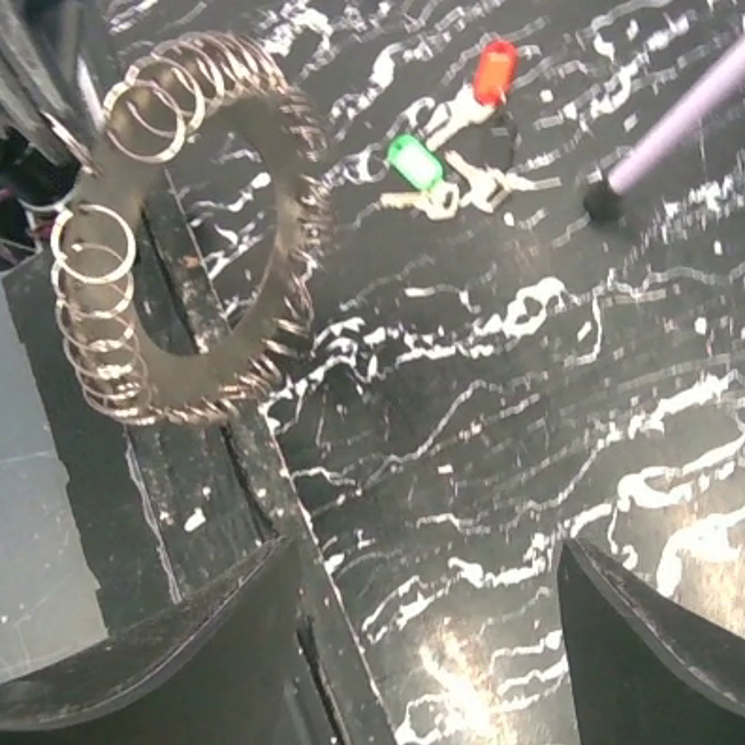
If the goal is to move the gripper away from the silver key at (454, 117), is the correct sideways direction left or right?
left
In a straight line, is the red-tagged key at (499, 61) within 1 m of where the gripper's fingertips are?
yes
Work out the camera-relative left/right, up/down and forward/back move that takes the green-tagged key at (420, 168) to the spot where the red-tagged key at (499, 61) is.
0.052 m to the right, then 0.074 m up, then 0.004 m forward
Will moving the gripper forward by 1 m overshoot the silver key at (454, 117) at the fingertips?
yes
